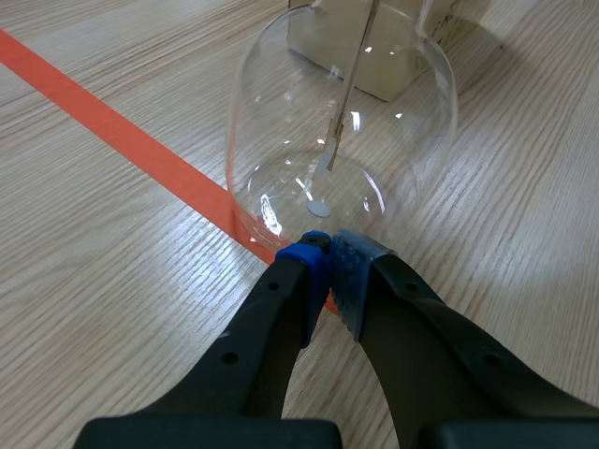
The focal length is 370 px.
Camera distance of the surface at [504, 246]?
Around 20.1 cm
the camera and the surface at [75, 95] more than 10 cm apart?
Yes
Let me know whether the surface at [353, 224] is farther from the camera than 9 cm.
Yes
